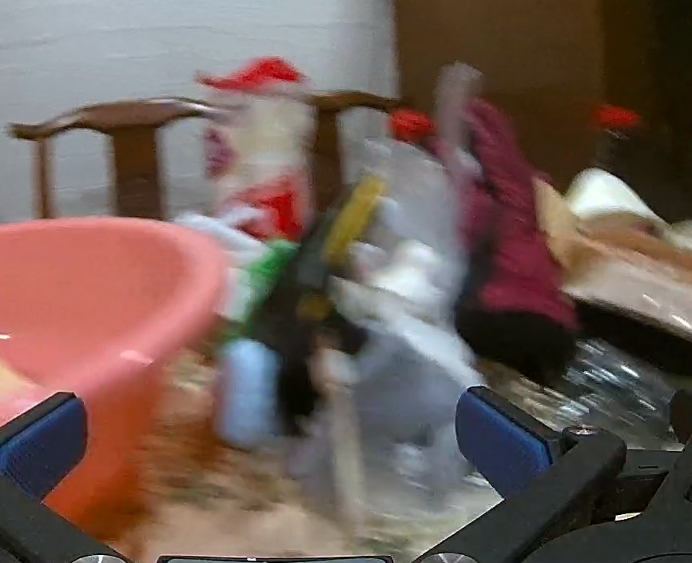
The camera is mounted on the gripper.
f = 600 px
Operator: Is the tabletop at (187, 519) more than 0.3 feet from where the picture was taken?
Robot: yes
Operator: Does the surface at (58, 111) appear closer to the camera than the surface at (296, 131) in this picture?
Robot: no
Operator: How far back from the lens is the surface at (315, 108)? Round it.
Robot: 4 feet
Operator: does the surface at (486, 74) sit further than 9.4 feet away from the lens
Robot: no
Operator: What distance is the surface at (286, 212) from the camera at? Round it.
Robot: 2 feet
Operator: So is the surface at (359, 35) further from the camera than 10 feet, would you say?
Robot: no
